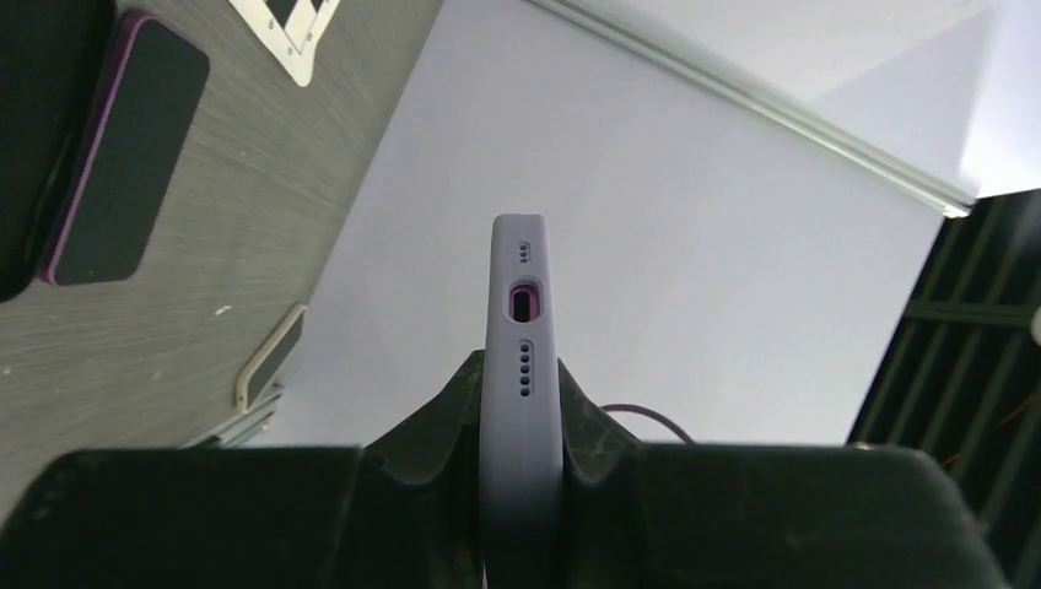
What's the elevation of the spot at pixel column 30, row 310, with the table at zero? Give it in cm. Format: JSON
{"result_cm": 0.0}
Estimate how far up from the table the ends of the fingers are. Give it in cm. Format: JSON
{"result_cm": 22.3}
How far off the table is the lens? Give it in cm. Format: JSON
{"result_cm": 20.4}
